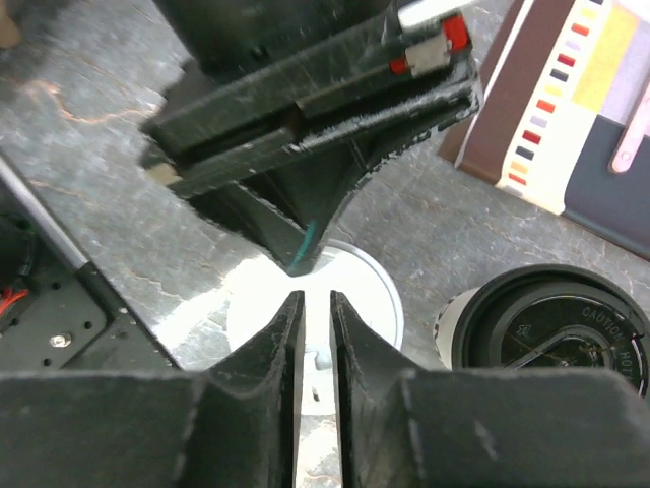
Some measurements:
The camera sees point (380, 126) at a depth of 0.11 metres.
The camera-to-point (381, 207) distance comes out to 0.31 metres.
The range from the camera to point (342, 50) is 0.09 metres.
